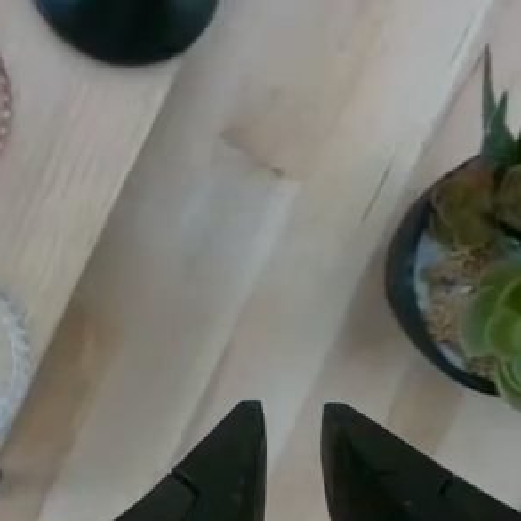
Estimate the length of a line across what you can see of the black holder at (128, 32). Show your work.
True span ≈ 5.5 cm
Opposite edges: (57, 32), (201, 32)
Apparent span = 201 − 57 = 144 px
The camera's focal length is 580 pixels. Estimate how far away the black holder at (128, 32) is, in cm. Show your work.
Depth = focal length × true span / apparent span = 580 × 5.5 / 144 = 22.2 cm
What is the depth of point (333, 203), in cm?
29.8
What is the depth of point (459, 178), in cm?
22.6
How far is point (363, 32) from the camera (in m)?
0.29
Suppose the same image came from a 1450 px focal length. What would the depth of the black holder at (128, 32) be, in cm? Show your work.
Depth = focal length × true span / apparent span = 1450 × 5.5 / 144 = 55.4 cm
